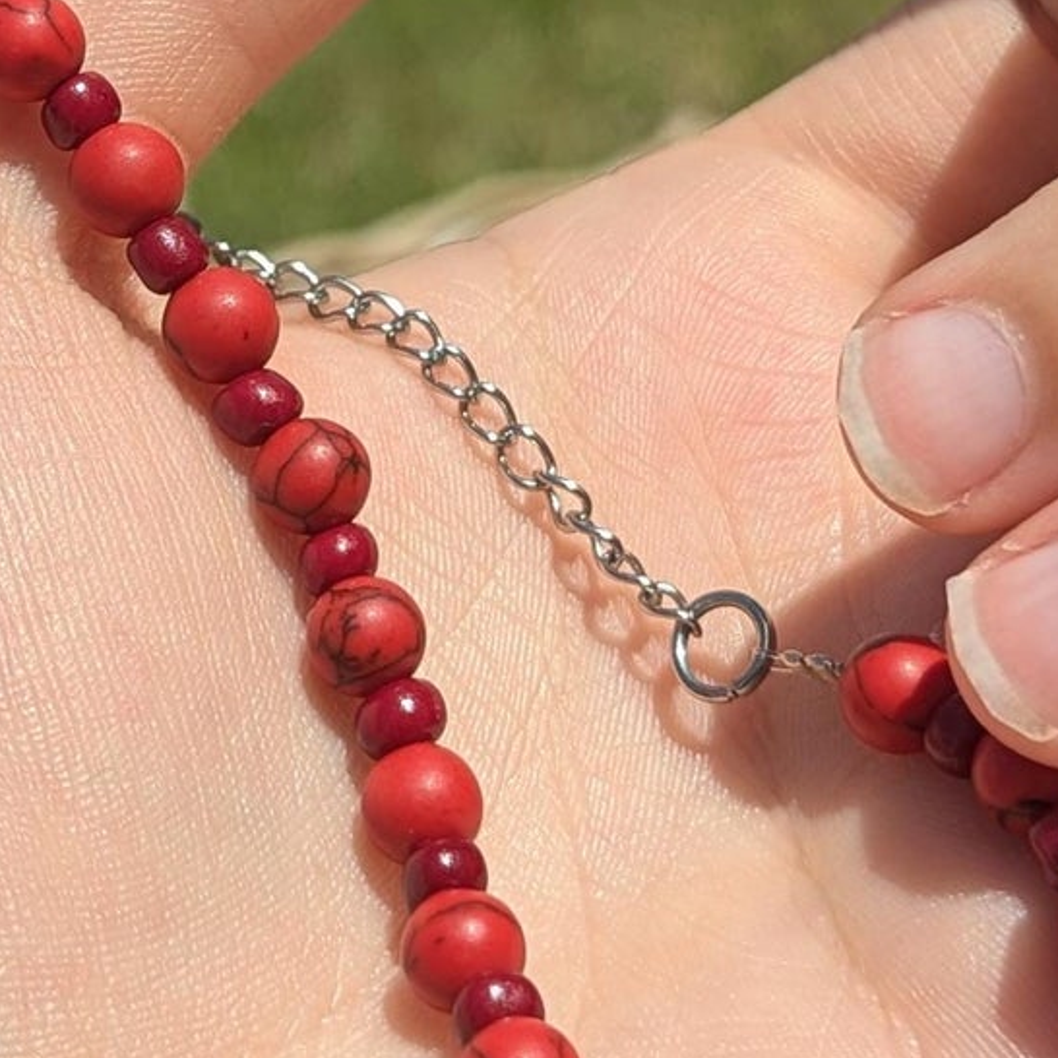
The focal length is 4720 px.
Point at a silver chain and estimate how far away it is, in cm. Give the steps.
Position in the image: (533, 466)
Edges: (206, 235), (832, 681)
Size in pixels = √((832 - 206)² + (681 - 235)²) = 769 px
Real size ≈ 4.8 cm
Distance from the camera = focal length · real size / size in pixels = 4720 · 4.8 / 769 = 29.5 cm
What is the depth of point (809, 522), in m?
0.290
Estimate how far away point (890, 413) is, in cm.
25.7
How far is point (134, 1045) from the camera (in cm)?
26.6
